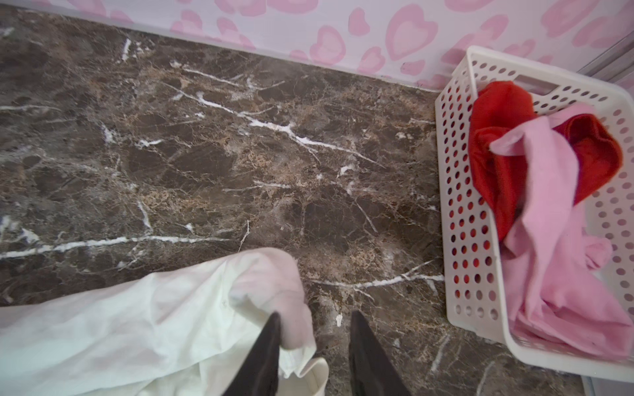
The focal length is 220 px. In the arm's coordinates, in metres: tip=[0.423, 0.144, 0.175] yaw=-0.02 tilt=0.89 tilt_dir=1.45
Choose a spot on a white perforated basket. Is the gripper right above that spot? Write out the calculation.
White perforated basket: pixel (476, 301)
Spot straight below the gripper: (311, 322)
Error right in the image ≈ 0.175 m
Error up in the image ≈ 0.011 m
Image right, in the arm's axes = (cos(yaw), sin(yaw)) = (cos(-0.02), sin(-0.02)) = (1.000, -0.020)
Image up, in the arm's axes = (-sin(yaw), cos(yaw)) = (0.020, 1.000)
Move = error right · image right + error up · image up = 0.175 · (1.000, -0.020) + 0.011 · (0.020, 1.000) = (0.175, 0.007) m
New position = tip + move = (0.423, 0.144) + (0.175, 0.007) = (0.598, 0.151) m
Distance to move = √(0.175² + 0.007²) = 0.175 m
Lined up (within 0.02 m)? 0.175 ≥ 0.02, so no
